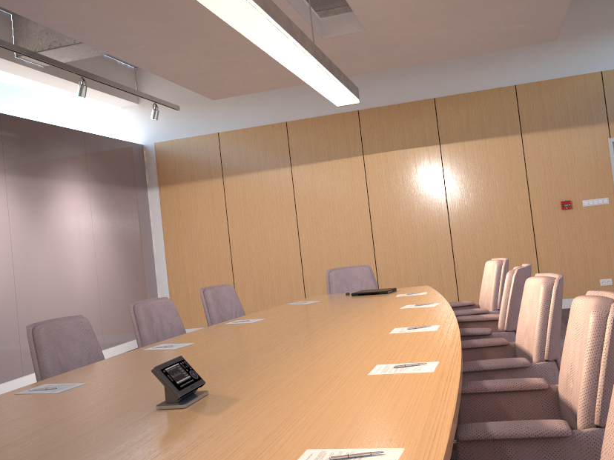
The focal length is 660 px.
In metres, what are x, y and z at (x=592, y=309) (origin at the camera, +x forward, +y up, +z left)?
(2.05, -0.25, -0.89)

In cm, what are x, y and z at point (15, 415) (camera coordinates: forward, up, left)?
(232, -64, 101)

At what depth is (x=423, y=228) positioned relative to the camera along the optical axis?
30.0 ft

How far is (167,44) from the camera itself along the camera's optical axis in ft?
18.8

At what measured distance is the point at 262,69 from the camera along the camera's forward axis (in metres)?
6.86

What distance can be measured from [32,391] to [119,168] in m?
7.17

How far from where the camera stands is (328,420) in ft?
5.88

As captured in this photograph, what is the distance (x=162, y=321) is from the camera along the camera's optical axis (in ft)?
15.6

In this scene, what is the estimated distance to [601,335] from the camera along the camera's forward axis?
78.2 inches

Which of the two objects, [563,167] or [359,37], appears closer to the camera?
[359,37]

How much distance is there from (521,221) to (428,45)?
3227 mm

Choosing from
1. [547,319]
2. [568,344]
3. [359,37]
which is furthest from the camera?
[359,37]

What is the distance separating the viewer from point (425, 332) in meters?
3.13

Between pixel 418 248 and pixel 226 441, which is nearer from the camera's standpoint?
pixel 226 441

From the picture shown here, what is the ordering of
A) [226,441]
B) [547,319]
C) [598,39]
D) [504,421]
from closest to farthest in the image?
1. [226,441]
2. [504,421]
3. [547,319]
4. [598,39]

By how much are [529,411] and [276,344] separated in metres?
1.26

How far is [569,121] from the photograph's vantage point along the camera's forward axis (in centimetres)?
859

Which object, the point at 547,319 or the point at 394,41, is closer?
the point at 547,319

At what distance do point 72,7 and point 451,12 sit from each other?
312 cm

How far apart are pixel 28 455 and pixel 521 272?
114 inches

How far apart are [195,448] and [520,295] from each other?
2.66 metres

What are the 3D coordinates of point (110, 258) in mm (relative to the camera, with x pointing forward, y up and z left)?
(9090, -395, 2703)

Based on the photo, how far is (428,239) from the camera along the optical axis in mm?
9109
